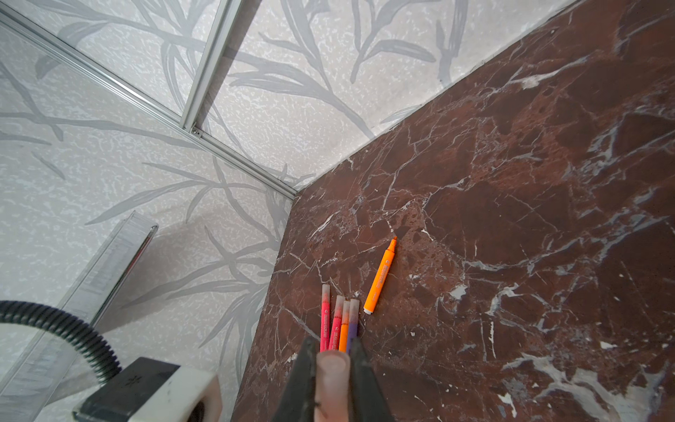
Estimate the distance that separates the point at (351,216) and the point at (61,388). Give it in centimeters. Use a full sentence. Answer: The Euclidean distance from the point at (351,216) to the point at (61,388) measures 65.1 cm.
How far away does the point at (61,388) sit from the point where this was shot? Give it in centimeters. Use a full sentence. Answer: The photo places the point at (61,388) at a depth of 45.8 cm.
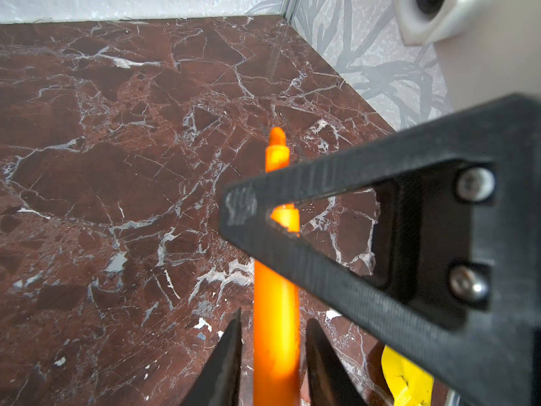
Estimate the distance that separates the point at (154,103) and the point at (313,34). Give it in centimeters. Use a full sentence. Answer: The Euclidean distance from the point at (154,103) to the point at (313,34) measures 52.0 cm.
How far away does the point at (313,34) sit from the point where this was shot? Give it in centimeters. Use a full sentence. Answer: The photo places the point at (313,34) at a depth of 63.6 cm.
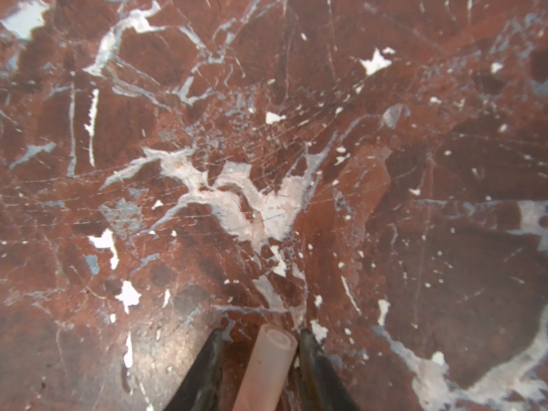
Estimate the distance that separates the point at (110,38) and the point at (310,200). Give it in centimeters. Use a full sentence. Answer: The Euclidean distance from the point at (110,38) to the point at (310,200) measures 11.1 cm.
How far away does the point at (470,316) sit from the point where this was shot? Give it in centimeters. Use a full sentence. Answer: The photo places the point at (470,316) at a depth of 10.3 cm.
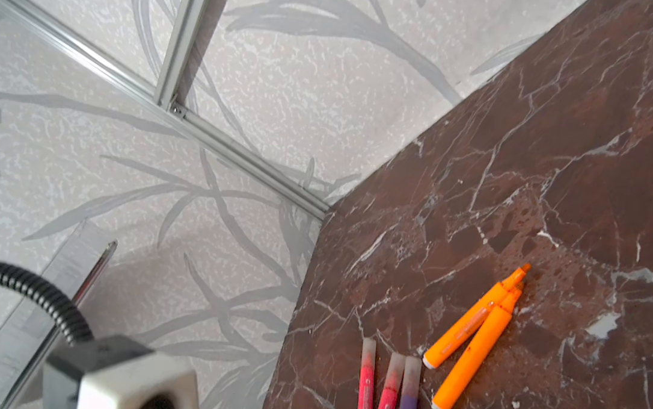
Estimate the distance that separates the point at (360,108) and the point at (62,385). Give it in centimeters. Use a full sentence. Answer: The Euclidean distance from the point at (360,108) to the point at (62,385) measures 64.5 cm.
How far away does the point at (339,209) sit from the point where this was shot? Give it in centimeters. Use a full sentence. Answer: The photo places the point at (339,209) at a depth of 82.7 cm.
